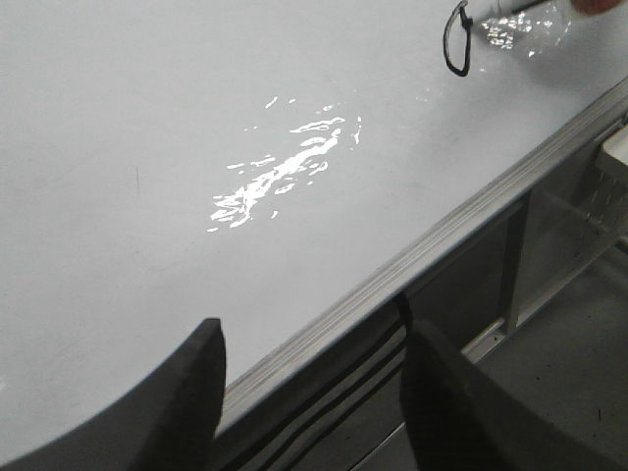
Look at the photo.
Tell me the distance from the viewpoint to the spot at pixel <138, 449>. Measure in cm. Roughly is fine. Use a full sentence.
The spot at pixel <138, 449> appears at a camera distance of 6 centimetres.
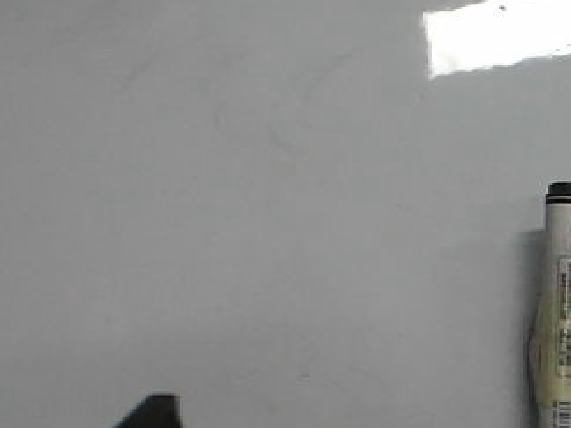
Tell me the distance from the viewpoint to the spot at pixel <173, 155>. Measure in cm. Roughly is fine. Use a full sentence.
The spot at pixel <173, 155> appears at a camera distance of 38 centimetres.
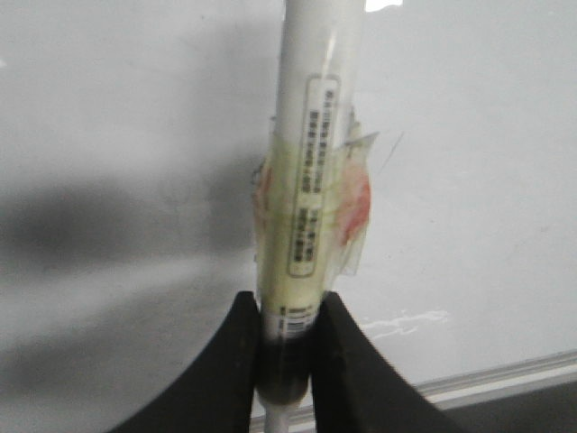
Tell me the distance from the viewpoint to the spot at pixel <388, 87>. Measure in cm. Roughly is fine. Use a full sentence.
The spot at pixel <388, 87> appears at a camera distance of 14 centimetres.
